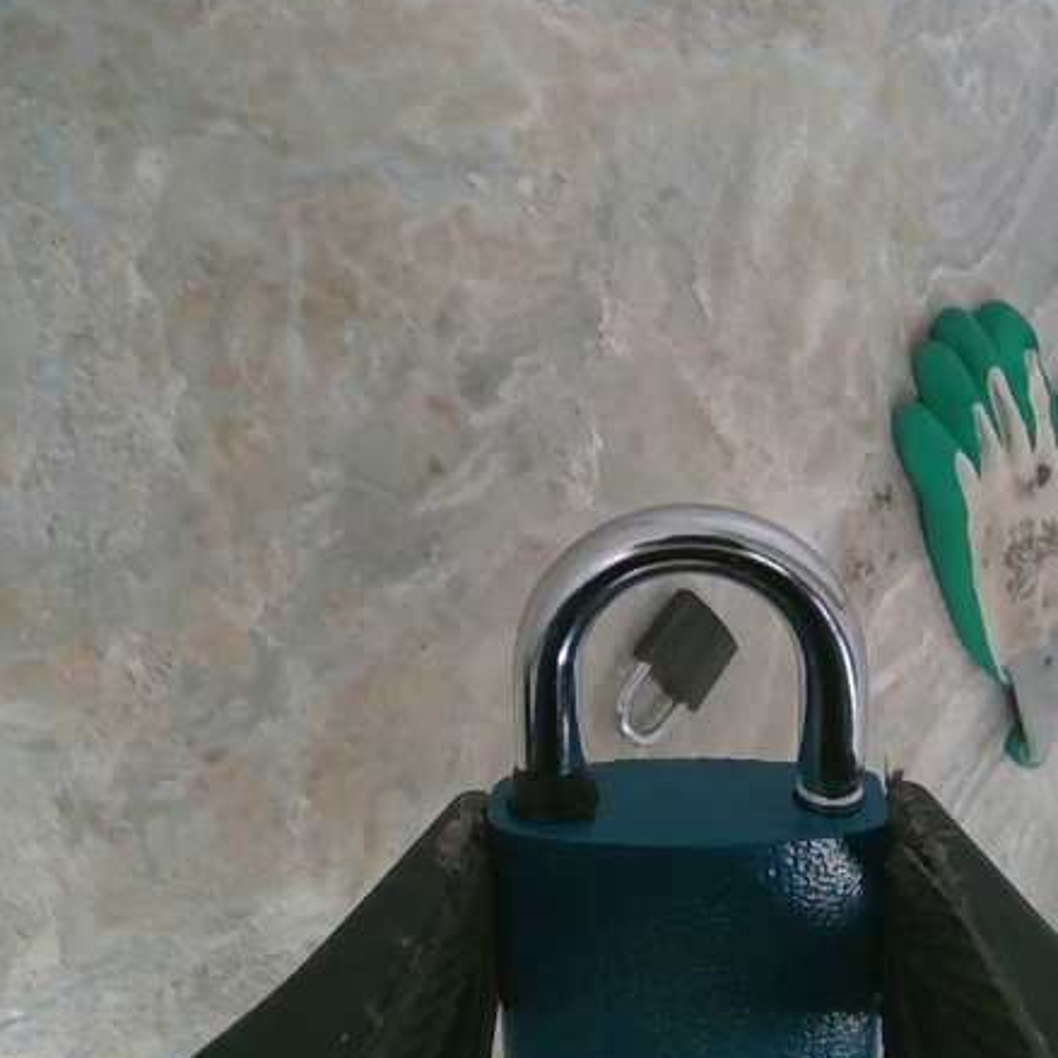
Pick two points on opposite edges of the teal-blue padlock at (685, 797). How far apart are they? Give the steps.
Physical span ≈ 3.7 cm
Edge pixels: (492, 797), (883, 797)
Span in the image = 883 − 492 = 391 px
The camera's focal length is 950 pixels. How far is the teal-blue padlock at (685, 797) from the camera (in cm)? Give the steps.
Distance = focal length × physical span / span in the image = 950 × 3.7 / 391 = 9.0 cm
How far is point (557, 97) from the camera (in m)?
0.288
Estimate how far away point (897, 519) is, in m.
0.399
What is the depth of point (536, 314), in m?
0.287
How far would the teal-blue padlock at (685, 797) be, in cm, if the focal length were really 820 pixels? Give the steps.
Distance = focal length × physical span / span in the image = 820 × 3.7 / 391 = 7.8 cm
